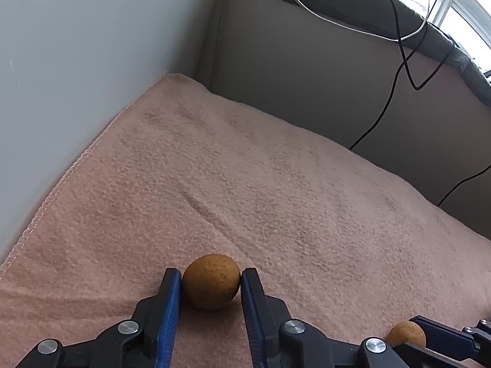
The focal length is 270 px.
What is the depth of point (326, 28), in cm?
27.3
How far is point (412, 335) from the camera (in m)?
0.11
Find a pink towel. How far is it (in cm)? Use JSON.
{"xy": [190, 173], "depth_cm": 17.0}
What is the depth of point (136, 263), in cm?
12.3
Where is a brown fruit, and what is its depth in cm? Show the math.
Location: (210, 280)
Endpoints: (182, 282), (239, 282)
Size in the image = 239 - 182 = 57 px
True size ≈ 2.5 cm
Depth = focal length · true size / size in the image = 270 · 2.5 / 57 = 11.8 cm
